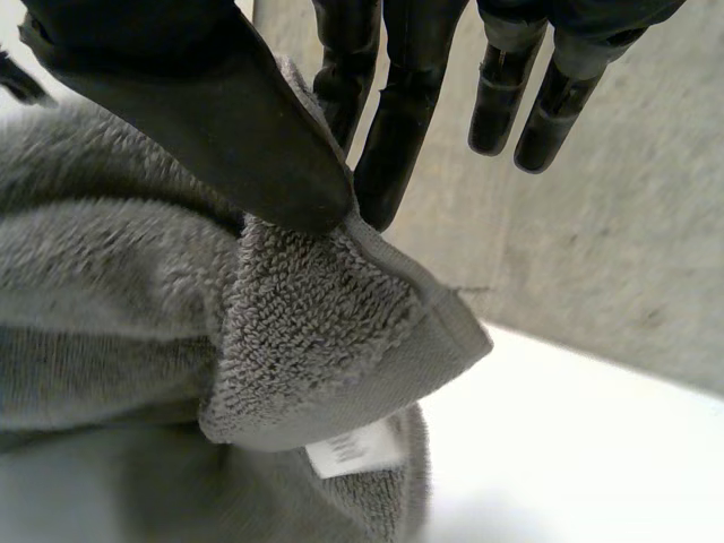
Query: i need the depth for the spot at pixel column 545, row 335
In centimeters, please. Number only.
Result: 63.9
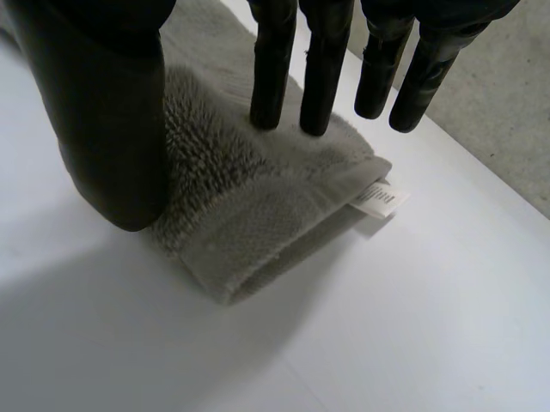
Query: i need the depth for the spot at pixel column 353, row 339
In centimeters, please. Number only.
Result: 26.7
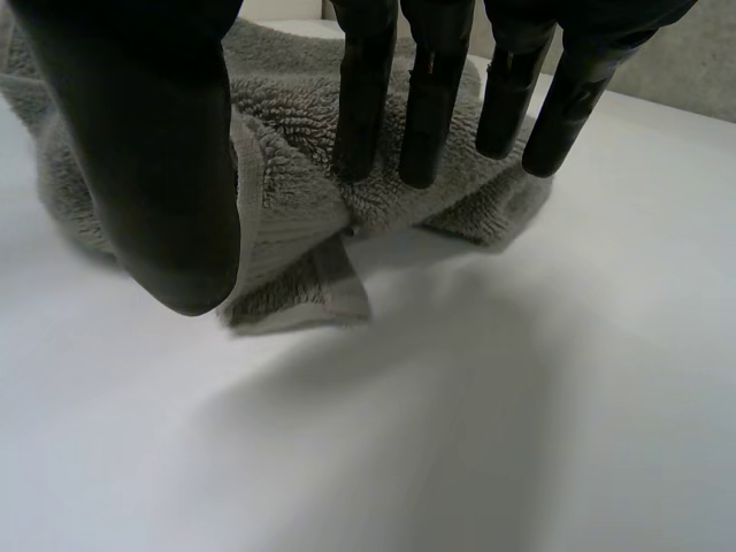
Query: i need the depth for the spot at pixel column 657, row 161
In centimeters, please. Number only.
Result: 47.9
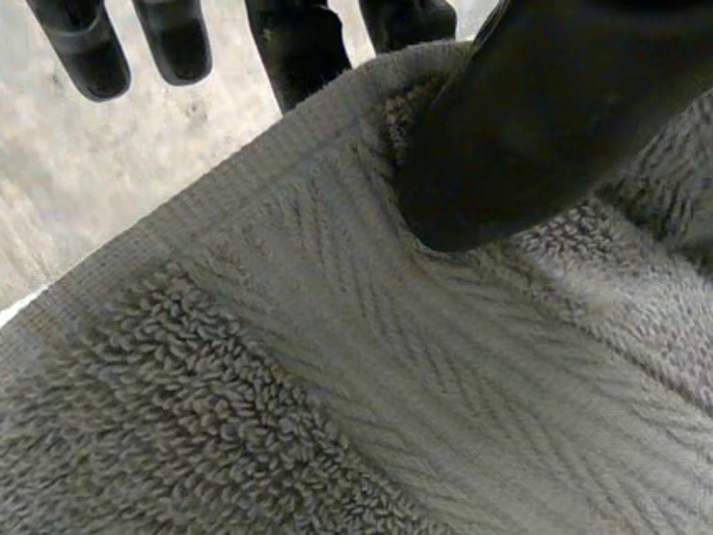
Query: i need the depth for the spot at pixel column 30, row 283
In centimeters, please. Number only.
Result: 57.0
